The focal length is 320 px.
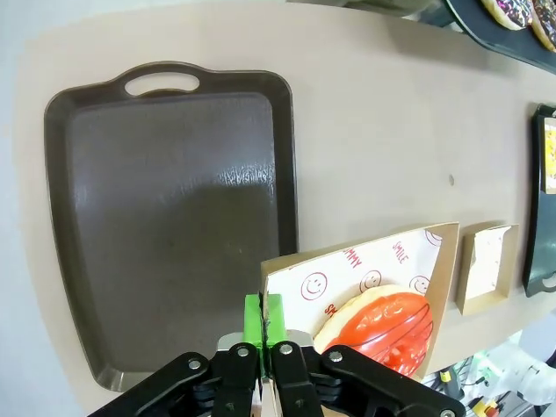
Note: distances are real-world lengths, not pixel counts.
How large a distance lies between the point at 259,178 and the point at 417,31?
0.327 meters

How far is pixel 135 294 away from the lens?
360 mm

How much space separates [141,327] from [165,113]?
27.0cm

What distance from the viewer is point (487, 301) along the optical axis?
0.482m

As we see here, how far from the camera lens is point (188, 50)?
33.5 cm

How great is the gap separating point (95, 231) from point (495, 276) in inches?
26.05

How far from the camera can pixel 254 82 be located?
1.127ft

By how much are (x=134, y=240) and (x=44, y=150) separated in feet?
0.507

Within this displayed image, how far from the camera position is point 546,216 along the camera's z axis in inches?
20.23

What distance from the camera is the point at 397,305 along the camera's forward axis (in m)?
0.171

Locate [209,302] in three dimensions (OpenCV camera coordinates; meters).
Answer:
(-0.086, 0.118, 0.382)

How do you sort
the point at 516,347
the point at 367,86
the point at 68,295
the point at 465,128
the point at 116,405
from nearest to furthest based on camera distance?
the point at 116,405 → the point at 68,295 → the point at 367,86 → the point at 465,128 → the point at 516,347

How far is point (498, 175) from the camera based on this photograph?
1.522ft

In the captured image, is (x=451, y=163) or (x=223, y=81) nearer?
(x=223, y=81)

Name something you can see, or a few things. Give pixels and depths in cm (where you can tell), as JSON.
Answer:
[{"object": "red donut", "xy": [387, 322], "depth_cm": 16.7}, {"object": "box", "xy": [383, 256]}]

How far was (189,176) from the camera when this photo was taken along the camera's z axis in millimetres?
355

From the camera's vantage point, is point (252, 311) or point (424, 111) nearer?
point (252, 311)

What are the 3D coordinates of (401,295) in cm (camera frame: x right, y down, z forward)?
(7.3, 5.1, 17.4)
